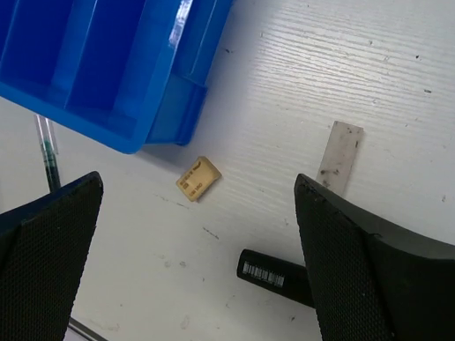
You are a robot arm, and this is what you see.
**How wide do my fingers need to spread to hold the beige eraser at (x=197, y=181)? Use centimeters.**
2.1 centimeters

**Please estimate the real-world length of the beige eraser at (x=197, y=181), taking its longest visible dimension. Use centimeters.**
3.4 centimeters

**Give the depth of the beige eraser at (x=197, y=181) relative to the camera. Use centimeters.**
28.6 centimeters

